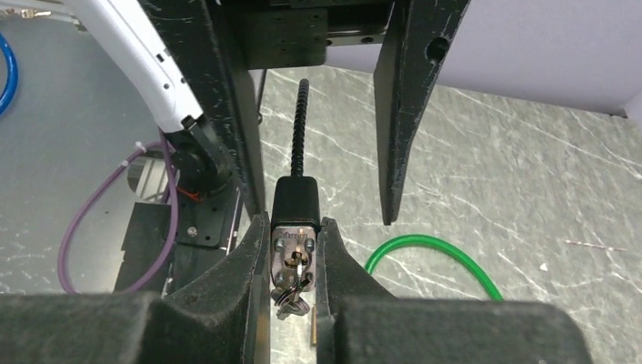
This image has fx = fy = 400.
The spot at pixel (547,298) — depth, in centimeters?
54.3 centimeters.
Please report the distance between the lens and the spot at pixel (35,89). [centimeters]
56.0 centimeters.
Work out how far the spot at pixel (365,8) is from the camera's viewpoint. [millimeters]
160 millimeters.
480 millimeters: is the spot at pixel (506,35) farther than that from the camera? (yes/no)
Yes.
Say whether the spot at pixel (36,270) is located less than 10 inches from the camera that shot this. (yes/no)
No.
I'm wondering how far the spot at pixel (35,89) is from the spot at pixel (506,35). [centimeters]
74.0 centimeters.
